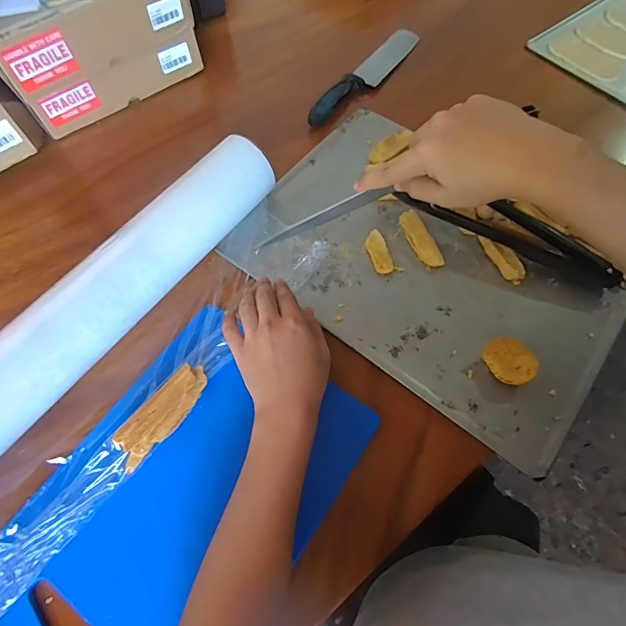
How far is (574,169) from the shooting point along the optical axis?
0.28m

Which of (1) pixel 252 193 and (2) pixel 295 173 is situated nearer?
(1) pixel 252 193

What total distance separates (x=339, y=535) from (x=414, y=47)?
736 millimetres

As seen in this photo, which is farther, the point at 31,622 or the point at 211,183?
the point at 211,183

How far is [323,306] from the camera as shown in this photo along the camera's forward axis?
1.539 feet

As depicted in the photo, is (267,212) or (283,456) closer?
(283,456)

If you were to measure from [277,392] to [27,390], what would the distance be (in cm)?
23.2

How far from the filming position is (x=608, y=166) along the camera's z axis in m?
0.28

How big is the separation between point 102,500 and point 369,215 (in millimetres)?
438

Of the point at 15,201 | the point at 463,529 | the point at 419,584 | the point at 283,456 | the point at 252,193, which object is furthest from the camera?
the point at 463,529

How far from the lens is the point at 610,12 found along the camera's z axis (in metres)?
0.73

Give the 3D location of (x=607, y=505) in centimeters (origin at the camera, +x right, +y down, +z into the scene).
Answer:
(76.9, 50.2, 104.7)

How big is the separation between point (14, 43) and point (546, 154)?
58.2cm

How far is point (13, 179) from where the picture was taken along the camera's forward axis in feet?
1.80

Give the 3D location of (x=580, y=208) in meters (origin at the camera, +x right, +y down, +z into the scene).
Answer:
(0.192, -0.076, 0.289)

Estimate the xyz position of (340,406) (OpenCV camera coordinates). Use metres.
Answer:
(0.029, 0.097, 0.416)

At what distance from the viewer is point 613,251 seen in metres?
0.31

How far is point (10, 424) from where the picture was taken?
36.9 cm

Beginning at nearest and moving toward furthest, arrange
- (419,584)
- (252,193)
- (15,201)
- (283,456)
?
(283,456) → (419,584) → (252,193) → (15,201)

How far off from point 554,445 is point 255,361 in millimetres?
309

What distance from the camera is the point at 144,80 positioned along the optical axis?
2.012 ft

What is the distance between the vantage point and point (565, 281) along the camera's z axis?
48.3 centimetres

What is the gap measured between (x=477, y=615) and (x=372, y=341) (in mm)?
253
